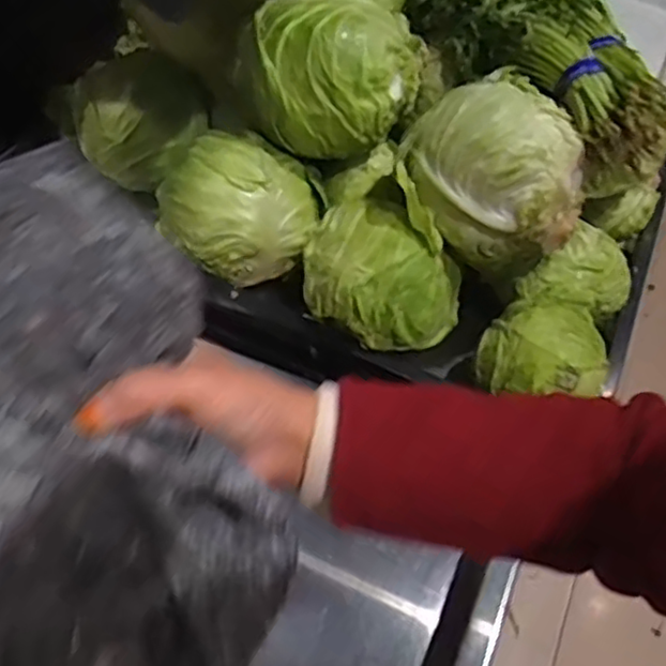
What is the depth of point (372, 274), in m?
0.707
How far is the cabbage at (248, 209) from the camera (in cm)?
79.9
